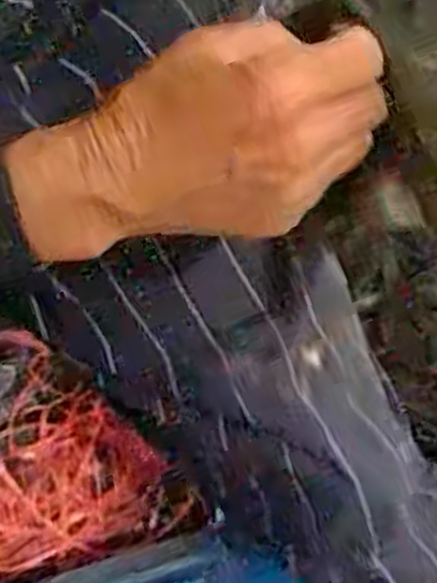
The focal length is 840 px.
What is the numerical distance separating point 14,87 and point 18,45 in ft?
0.060

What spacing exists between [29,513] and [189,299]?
0.364 m

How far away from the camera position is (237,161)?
0.991 ft

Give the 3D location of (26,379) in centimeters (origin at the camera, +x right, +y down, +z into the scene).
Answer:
(-16.9, 7.5, 75.0)

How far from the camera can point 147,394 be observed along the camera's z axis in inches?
19.39

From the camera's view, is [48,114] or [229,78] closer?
[229,78]

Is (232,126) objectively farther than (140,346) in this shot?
No

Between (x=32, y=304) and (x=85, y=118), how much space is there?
1.547 ft

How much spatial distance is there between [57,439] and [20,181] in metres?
0.477

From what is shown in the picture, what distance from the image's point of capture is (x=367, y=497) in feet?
1.583

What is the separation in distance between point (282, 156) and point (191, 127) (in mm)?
35

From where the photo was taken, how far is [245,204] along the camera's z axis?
30.7cm

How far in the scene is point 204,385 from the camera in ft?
1.540

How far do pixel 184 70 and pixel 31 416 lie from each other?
50.2 centimetres

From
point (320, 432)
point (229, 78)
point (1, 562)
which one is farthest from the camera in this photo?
point (1, 562)

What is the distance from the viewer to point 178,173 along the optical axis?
1.002 feet

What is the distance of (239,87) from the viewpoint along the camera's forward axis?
30.0 centimetres

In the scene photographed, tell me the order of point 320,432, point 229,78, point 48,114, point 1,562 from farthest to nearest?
point 1,562
point 320,432
point 48,114
point 229,78

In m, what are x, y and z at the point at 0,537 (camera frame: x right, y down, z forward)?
(-0.182, 0.200, 0.734)

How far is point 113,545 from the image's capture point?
0.735 metres

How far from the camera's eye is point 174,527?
746mm

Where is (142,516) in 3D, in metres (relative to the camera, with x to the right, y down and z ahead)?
(-0.065, 0.183, 0.740)

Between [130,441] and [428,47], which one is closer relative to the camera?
[428,47]
